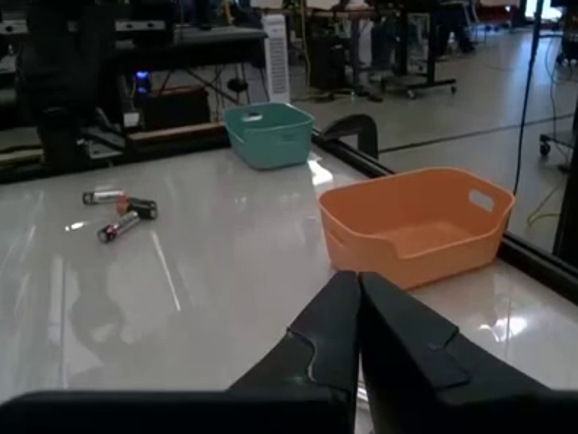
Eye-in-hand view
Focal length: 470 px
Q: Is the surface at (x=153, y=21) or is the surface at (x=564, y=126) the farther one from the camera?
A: The surface at (x=564, y=126)
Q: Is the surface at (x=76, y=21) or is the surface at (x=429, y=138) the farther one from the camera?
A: The surface at (x=429, y=138)
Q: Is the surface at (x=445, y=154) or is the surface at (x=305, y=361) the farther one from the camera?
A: The surface at (x=445, y=154)
